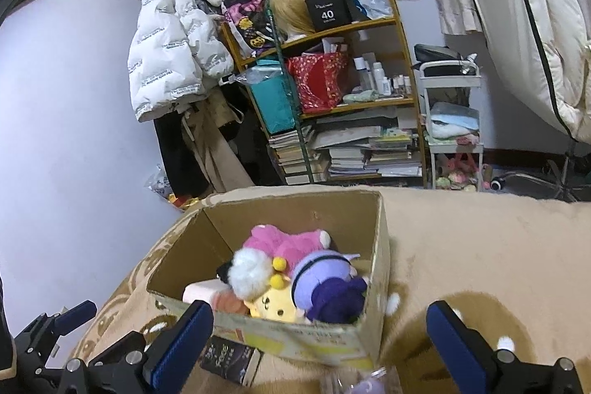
**Question:** Suppose a toss meant for the doll hit the pale pink block at (202, 292) instead. Did it go wide to the right or left of the target, as seen by the camera?
A) right
B) left
**Answer:** B

**Question:** If this photo were flipped top-to-bottom, would the doll appear to the left or right of the pale pink block at (202, 292)?
A) right
B) left
**Answer:** A

